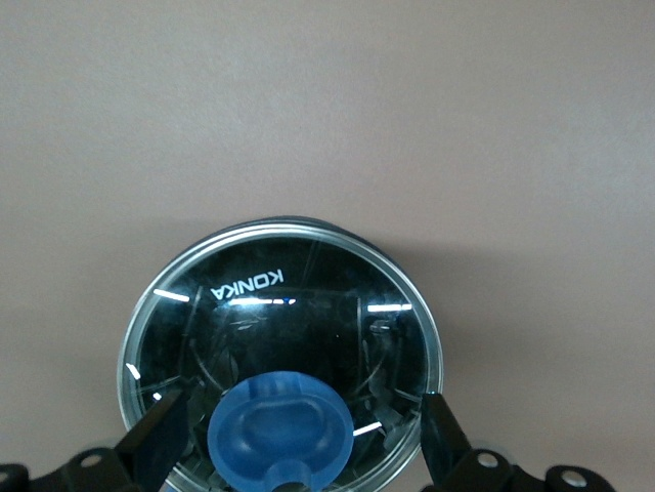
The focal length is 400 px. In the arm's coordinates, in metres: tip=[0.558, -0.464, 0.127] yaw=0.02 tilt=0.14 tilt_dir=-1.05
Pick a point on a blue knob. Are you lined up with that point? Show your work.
Blue knob: pixel (280, 431)
Spot straight below the gripper: (305, 400)
Offset right in the picture ≈ -0.011 m
Offset up in the picture ≈ -0.013 m
Picture right, in the arm's axes = (cos(yaw), sin(yaw)) = (cos(0.02), sin(0.02)) = (1.000, 0.020)
Picture up, in the arm's axes = (-sin(yaw), cos(yaw)) = (-0.020, 1.000)
Move = offset right · picture right + offset up · picture up = -0.011 · (1.000, 0.020) + (-0.013) · (-0.020, 1.000) = (-0.011, -0.013) m
Target = tip + move = (0.558, -0.464) + (-0.011, -0.013) = (0.547, -0.477) m
Length of the move = √((-0.011)² + (-0.013)²) = 0.017 m
Lined up (within 0.02 m)? 0.017 < 0.02, so yes
